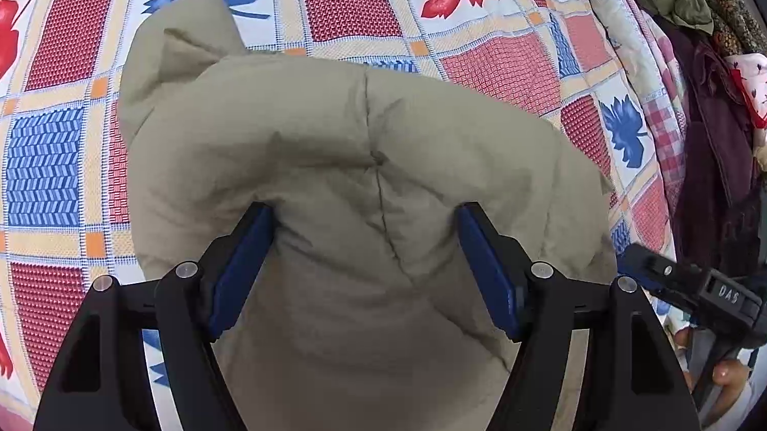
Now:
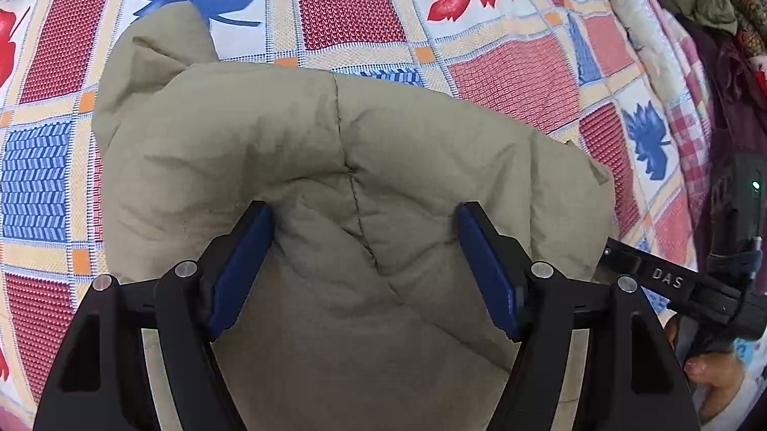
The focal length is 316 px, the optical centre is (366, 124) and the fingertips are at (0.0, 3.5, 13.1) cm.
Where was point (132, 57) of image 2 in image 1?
[162, 48]
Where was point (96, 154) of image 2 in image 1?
[112, 138]
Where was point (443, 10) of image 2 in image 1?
[435, 8]
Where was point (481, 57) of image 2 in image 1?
[470, 51]
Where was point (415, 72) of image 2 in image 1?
[411, 64]
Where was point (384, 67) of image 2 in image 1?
[383, 58]
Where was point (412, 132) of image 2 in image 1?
[437, 124]
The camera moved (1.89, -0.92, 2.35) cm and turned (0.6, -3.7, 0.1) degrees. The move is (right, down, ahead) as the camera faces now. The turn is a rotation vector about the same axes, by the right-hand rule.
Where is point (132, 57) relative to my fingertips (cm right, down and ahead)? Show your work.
In image 1: (162, 48)
Lens distortion: too large to triangulate
Depth by eye ≈ 11.7 cm
Right of the camera ≈ -11.1 cm
Down from the camera ≈ -3.2 cm
From the fingertips = (right, down, depth) − fingertips = (-11.1, -3.2, 11.7) − (0.0, 3.5, 13.1) = (-11.1, -6.7, -1.4) cm
Would the fingertips close on that exact spot? no
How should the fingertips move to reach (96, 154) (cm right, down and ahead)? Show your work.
In image 1: (112, 138)
Lens distortion: too large to triangulate
Depth by eye ≈ 17.1 cm
Right of the camera ≈ -20.2 cm
Down from the camera ≈ 2.2 cm
From the fingertips = (right, down, depth) − fingertips = (-20.2, 2.2, 17.1) − (0.0, 3.5, 13.1) = (-20.2, -1.3, 4.0) cm
Would the fingertips close on that exact spot? no
